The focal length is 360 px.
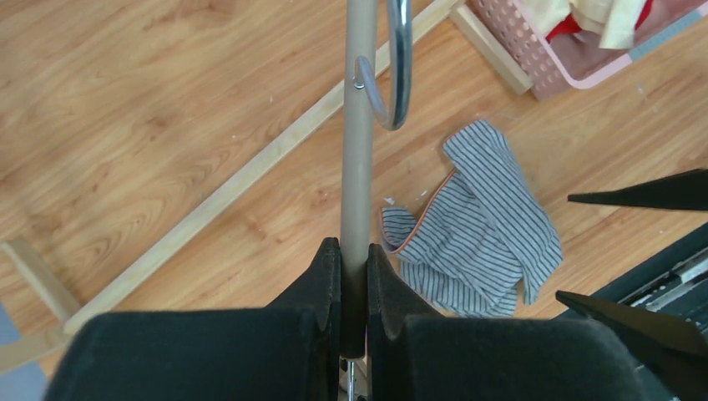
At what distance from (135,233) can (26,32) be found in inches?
11.32

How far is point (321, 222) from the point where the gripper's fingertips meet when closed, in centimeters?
29.2

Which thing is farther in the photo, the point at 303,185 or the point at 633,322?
the point at 303,185

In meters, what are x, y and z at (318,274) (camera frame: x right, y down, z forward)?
(-0.012, 0.021, 0.105)

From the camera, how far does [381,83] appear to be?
1.431ft

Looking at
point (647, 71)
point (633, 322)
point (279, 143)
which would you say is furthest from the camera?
point (647, 71)

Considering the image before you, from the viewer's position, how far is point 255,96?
441mm

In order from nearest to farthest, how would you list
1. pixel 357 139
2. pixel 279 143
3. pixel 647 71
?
1. pixel 357 139
2. pixel 279 143
3. pixel 647 71

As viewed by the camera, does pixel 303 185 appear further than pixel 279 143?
Yes

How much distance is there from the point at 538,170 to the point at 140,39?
516 millimetres

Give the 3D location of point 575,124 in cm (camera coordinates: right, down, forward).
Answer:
(26.0, -9.6, 43.1)

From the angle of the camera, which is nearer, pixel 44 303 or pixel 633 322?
pixel 633 322

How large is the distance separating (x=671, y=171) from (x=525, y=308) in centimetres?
24.1

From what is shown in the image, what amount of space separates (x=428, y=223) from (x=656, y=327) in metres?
0.228

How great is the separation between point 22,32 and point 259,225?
1.262 feet

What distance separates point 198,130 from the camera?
442mm

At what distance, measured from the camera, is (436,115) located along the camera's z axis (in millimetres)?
435

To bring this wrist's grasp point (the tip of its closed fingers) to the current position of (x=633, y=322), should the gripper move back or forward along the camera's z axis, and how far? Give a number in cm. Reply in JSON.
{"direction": "forward", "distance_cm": 6.0}

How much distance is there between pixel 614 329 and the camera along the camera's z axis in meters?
0.212

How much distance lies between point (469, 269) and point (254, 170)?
0.262 m

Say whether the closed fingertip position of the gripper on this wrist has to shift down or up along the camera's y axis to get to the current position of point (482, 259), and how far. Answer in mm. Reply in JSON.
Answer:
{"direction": "down", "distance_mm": 40}

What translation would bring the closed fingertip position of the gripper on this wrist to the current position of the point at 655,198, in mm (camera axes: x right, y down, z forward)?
(158, -22, 40)

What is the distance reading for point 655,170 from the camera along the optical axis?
0.428 meters

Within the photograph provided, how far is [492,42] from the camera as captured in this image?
1.360 ft

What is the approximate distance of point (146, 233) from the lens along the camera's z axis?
1.449 ft

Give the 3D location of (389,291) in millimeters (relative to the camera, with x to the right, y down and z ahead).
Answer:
(8, 22, 93)

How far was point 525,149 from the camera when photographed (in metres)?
0.432
